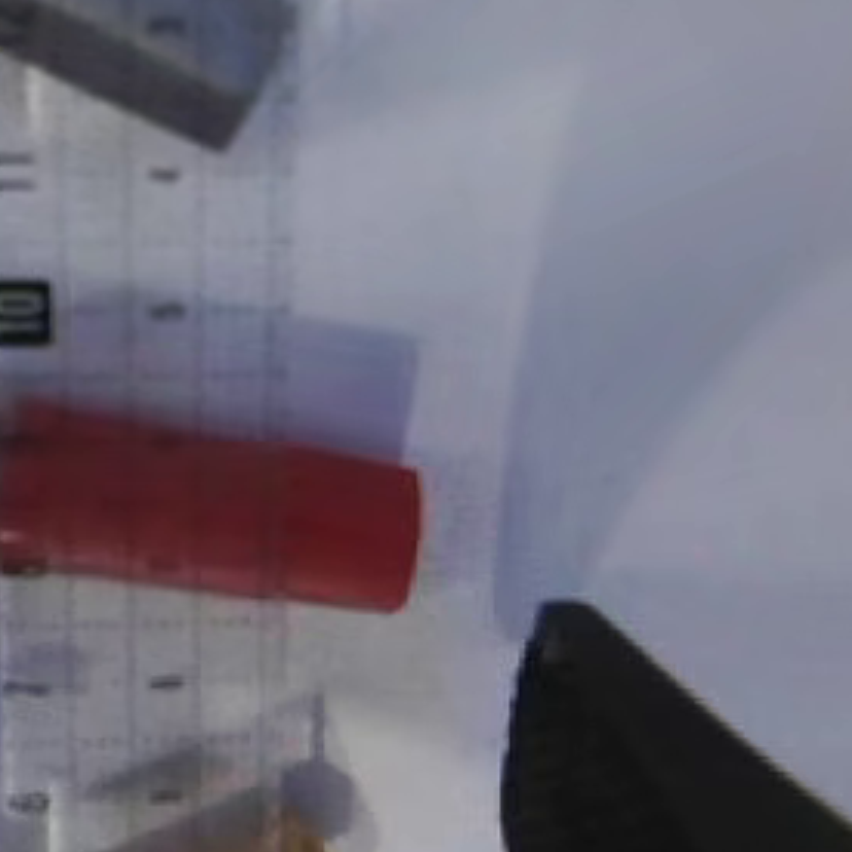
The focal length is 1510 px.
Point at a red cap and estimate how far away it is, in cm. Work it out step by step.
Location: (202, 520)
Endpoints: (199, 589), (216, 436)
Size in pixels = √((216 - 199)² + (589 - 436)²) = 154 px
Actual size ≈ 1.2 cm
Distance = focal length × actual size / size in pixels = 1510 × 1.2 / 154 = 11.8 cm
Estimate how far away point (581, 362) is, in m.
0.12
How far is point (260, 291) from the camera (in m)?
0.12
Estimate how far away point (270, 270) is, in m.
0.12
